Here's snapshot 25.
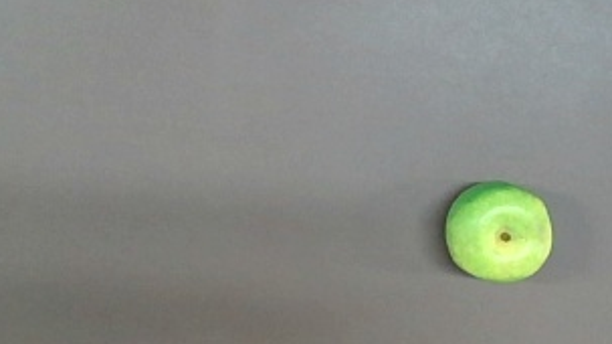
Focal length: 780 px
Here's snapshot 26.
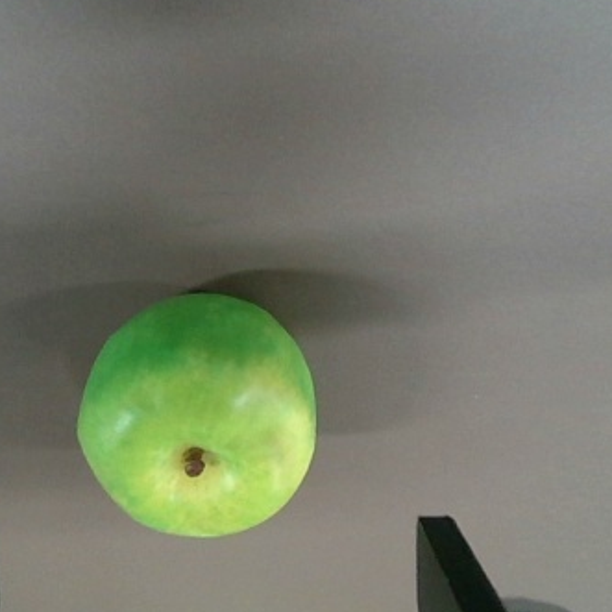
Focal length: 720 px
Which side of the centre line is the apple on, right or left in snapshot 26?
Left
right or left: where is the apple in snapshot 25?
Right
